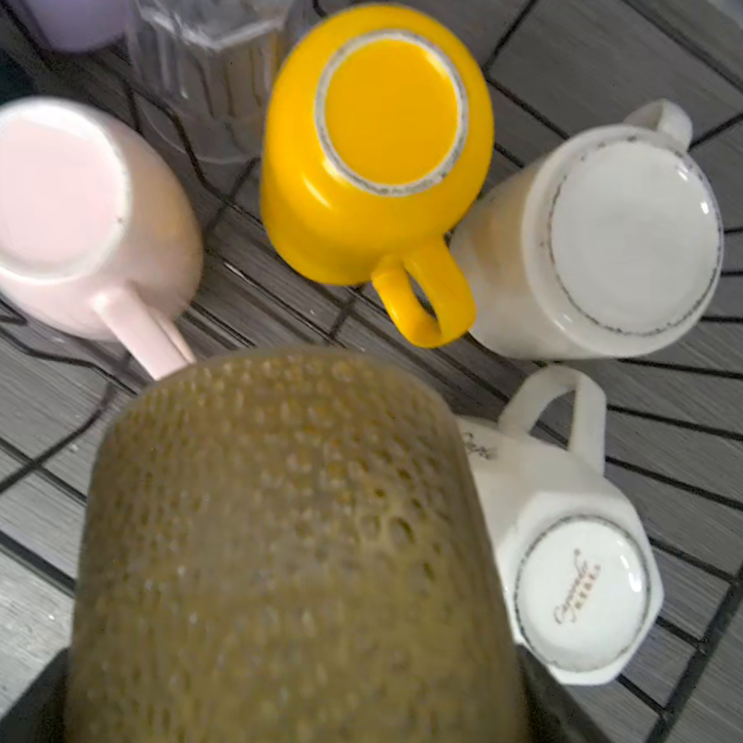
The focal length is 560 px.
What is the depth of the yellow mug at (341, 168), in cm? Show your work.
Actual size ≈ 7.5 cm
Edges: (262, 160), (482, 183)
Apparent size = √((482 − 262)² + (183 − 160)²) = 221 px
Distance = focal length × actual size ÷ apparent size = 560 × 7.5 ÷ 221 = 19.0 cm
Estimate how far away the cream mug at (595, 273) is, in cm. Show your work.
Actual size ≈ 7.7 cm
Edges: (555, 149), (622, 356)
Apparent size = √((622 − 555)² + (356 − 149)²) = 218 px
Distance = focal length × actual size ÷ apparent size = 560 × 7.7 ÷ 218 = 19.8 cm
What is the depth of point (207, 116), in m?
0.23
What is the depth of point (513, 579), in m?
0.17
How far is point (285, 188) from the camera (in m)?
0.19
